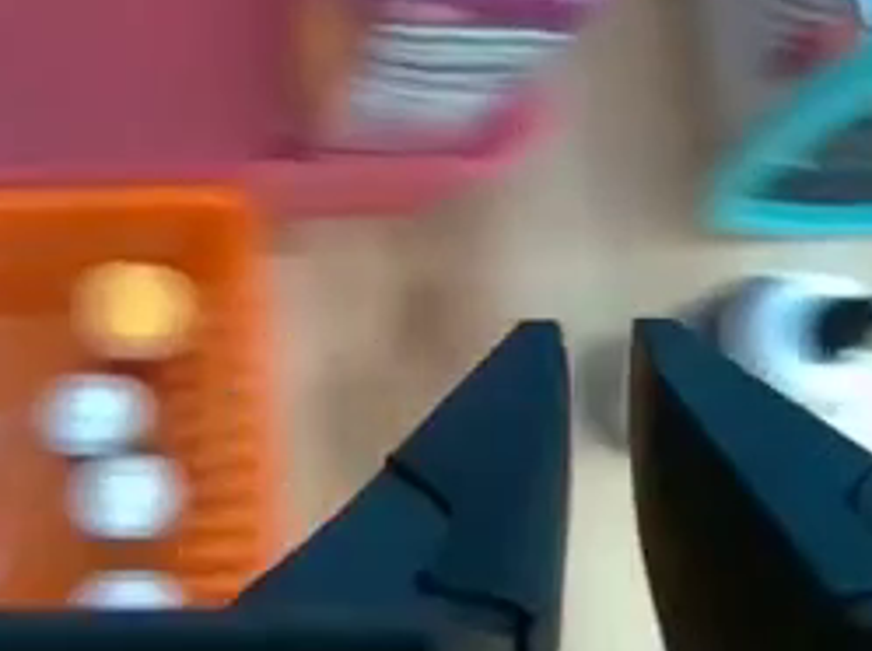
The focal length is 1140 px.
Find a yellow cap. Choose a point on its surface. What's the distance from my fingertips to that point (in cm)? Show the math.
Where the fingertips would meet: pixel (623, 376), depth: about 10.9 cm
Yellow cap: pixel (134, 295), depth: about 22.6 cm
Ahead = object depth - fingertip depth = 22.6 - 10.9 = 11.7 cm
Right of the fingertips: about -8.6 cm
Down from the fingertips: about 0.4 cm
Total distance = sqrt(ahead^2 + right^2 + down^2) = sqrt(11.7^2 + (-8.6)^2 + 0.4^2) = 14.5 cm
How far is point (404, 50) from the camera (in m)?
0.22
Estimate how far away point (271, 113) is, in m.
0.32
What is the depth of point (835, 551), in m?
0.06
